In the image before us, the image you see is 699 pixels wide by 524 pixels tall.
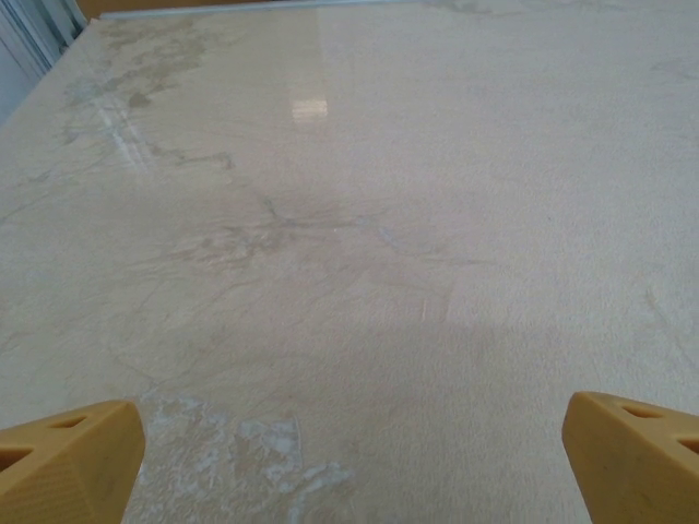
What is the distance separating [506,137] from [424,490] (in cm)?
18.9

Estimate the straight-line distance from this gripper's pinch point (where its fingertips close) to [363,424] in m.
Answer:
0.06

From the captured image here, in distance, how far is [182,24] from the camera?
36.1cm

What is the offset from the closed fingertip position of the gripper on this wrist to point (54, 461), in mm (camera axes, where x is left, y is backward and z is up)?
(48, 25, 1)

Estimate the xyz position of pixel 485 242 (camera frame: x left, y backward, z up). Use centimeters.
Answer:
(-6.5, -19.6, 0.8)

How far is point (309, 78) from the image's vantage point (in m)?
0.29

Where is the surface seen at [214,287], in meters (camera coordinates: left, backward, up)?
(0.059, -0.192, -0.013)

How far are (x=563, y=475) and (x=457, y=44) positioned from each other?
282 millimetres

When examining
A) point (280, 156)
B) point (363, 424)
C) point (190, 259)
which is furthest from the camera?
point (280, 156)

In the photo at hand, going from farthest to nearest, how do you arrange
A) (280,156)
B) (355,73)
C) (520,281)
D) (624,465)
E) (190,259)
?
(355,73)
(280,156)
(190,259)
(520,281)
(624,465)

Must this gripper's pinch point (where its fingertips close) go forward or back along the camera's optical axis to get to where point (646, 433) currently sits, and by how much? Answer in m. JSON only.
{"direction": "back", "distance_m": 0.023}

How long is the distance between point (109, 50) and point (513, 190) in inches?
13.15

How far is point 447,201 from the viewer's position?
8.40 inches

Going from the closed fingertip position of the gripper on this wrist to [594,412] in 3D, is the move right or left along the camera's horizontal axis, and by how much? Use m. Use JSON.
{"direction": "right", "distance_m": 0.048}

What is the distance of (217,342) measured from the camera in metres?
0.18

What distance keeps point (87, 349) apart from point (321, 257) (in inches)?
4.22

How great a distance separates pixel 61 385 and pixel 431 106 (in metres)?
0.24

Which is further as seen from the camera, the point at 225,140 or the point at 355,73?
the point at 355,73

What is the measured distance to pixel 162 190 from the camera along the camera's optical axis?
0.771ft

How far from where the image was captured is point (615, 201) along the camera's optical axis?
20.5 centimetres

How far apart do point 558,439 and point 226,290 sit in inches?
5.61

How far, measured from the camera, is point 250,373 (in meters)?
0.17

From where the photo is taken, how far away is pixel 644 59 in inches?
10.87

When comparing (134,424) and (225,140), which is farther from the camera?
(225,140)

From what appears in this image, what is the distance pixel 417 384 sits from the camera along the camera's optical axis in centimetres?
15.9

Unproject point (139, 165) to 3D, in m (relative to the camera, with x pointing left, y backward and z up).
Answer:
(0.122, -0.250, 0.055)

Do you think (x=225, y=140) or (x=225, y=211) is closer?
(x=225, y=211)
